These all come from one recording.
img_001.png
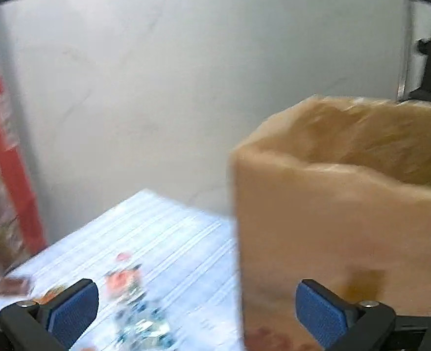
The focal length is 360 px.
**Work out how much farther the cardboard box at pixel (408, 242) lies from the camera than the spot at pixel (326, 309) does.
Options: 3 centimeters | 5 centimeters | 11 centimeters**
11 centimeters

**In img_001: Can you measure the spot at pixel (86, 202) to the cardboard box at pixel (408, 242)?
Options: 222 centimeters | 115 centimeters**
115 centimeters

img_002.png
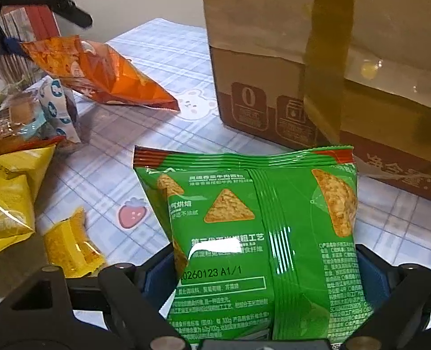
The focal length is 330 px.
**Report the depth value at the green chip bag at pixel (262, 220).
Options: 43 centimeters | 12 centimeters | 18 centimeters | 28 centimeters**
12 centimeters

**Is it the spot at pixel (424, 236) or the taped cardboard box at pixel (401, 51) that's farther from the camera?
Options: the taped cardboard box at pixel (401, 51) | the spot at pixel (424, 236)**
the spot at pixel (424, 236)

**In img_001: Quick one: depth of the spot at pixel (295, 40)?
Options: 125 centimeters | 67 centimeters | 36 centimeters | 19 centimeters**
125 centimeters

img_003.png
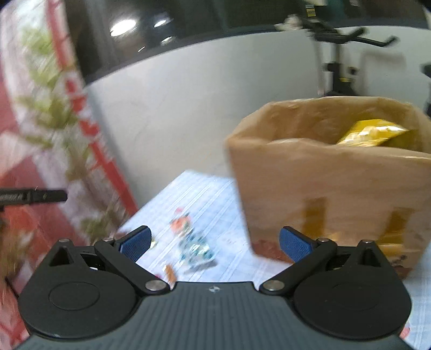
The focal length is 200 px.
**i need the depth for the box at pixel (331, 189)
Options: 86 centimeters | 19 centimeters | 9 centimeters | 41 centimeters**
19 centimeters

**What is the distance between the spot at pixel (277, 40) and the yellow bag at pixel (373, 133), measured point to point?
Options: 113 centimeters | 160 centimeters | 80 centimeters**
113 centimeters

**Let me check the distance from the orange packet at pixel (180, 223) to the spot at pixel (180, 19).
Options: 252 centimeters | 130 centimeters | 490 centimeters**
130 centimeters

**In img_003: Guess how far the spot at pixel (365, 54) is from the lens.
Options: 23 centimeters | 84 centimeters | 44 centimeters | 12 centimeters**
84 centimeters

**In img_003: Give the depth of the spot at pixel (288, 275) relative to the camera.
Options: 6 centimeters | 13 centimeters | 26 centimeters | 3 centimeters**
6 centimeters

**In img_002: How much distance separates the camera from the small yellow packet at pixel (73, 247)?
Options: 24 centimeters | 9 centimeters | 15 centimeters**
24 centimeters

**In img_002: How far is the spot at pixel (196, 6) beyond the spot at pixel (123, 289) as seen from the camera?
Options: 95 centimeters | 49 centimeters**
95 centimeters

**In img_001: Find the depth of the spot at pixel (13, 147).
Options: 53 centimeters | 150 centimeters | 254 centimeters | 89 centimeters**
89 centimeters

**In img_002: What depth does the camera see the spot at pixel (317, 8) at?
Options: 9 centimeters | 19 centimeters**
19 centimeters

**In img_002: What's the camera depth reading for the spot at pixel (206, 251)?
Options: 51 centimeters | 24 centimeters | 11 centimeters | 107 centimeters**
11 centimeters

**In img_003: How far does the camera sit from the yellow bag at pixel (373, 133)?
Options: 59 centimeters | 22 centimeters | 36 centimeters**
22 centimeters

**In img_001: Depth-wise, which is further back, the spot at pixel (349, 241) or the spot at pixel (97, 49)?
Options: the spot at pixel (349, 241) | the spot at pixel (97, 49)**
the spot at pixel (97, 49)

